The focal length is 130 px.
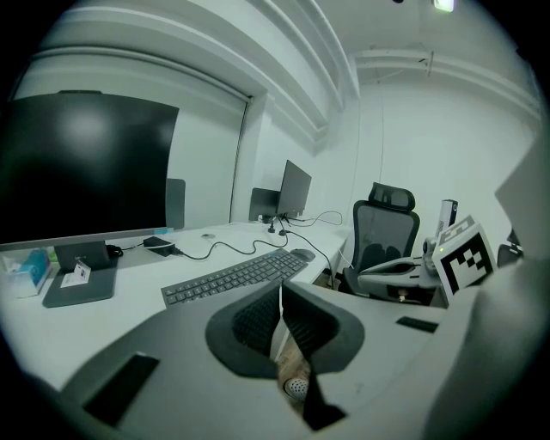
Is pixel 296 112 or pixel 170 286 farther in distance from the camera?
pixel 296 112

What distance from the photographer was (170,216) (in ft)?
1.61

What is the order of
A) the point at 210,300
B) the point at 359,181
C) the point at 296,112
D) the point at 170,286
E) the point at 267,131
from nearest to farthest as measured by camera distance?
the point at 210,300, the point at 170,286, the point at 267,131, the point at 296,112, the point at 359,181

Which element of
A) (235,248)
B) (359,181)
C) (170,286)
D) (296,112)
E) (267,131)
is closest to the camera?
(170,286)

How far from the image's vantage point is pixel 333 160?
149.6cm

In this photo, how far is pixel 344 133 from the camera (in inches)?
54.31

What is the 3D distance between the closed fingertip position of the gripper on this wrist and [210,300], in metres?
0.07

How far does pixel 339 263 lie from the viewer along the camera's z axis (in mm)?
1474

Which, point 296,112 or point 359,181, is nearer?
point 296,112

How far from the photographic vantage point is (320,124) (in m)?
1.44

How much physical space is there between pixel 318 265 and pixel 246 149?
36.77 inches

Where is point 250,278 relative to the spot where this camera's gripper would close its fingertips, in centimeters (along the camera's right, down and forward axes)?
(-8.0, 10.6, 20.7)

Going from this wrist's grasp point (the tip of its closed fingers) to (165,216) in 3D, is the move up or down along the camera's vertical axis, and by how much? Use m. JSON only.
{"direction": "up", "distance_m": 0.057}

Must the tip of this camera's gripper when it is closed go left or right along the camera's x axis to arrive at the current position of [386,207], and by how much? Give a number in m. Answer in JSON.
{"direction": "right", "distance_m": 0.711}

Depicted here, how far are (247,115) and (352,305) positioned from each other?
1.26 meters

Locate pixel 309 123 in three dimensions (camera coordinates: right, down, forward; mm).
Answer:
(377, -1129, 1328)

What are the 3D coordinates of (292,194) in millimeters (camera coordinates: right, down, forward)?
(114, -183, 1009)

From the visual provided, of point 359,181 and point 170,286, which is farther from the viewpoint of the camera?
point 359,181

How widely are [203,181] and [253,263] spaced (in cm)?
74.3

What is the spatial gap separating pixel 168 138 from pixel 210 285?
362 millimetres

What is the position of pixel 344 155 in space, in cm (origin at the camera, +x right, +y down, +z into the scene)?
(81.8, -77.8, 141.9)

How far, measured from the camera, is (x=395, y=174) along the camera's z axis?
112.7 cm

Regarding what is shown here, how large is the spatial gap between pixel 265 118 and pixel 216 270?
1.03 meters

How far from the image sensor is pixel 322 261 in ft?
1.67

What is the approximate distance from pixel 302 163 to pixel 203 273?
4.628ft

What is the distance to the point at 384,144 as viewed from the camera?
1.15 m

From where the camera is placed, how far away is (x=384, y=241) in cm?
71.8
